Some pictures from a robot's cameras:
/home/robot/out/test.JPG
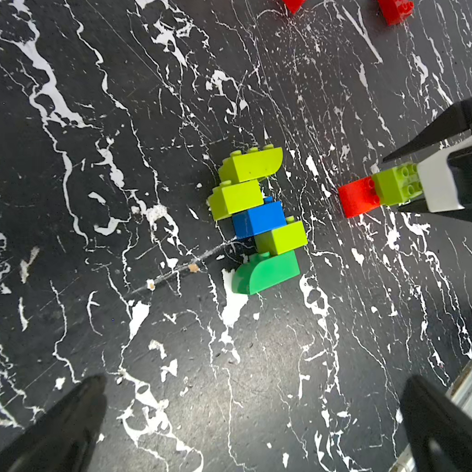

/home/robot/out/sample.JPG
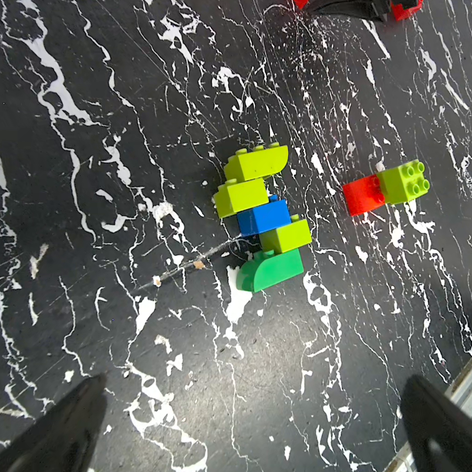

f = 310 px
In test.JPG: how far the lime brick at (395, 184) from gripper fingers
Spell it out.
twenty-three centimetres
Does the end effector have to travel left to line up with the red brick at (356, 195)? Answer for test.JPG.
no
